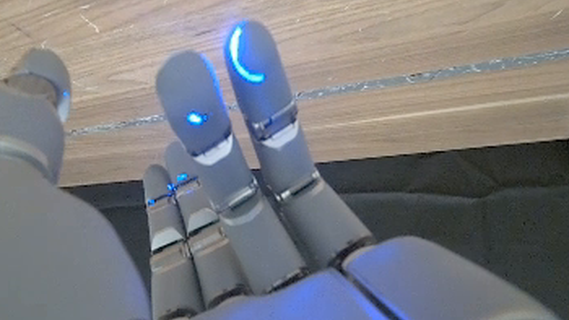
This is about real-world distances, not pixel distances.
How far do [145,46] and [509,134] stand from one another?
1.612 feet

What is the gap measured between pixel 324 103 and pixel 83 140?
1.084 ft

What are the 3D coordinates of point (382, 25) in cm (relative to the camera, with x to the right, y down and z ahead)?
(7.0, -9.2, 31.0)

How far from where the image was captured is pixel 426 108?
0.463 meters

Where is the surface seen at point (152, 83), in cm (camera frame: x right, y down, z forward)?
(-13.4, -6.9, 35.9)

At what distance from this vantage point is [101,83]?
0.351 m

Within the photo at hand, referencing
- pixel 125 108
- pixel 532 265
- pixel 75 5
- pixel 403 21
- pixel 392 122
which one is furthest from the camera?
pixel 532 265

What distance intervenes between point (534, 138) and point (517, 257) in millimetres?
155

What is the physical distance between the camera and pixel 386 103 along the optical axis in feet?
1.451

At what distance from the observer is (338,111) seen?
45.5 centimetres

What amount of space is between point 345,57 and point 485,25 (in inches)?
4.00

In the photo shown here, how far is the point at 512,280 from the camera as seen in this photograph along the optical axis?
22.10 inches

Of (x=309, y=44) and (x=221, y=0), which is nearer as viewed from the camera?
(x=221, y=0)

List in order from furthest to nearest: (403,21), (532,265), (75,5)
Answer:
(532,265) > (403,21) > (75,5)

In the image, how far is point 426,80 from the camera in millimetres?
402

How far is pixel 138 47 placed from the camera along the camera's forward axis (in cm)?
30.2

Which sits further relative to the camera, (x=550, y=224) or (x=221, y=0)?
(x=550, y=224)

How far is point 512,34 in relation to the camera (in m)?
0.339

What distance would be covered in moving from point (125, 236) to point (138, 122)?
32.6 cm

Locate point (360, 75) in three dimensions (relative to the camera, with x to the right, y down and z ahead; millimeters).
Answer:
(68, -71, 381)

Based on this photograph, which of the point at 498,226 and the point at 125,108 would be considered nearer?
the point at 125,108

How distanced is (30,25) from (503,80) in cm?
43.2

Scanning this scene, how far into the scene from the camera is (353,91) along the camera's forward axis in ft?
1.344
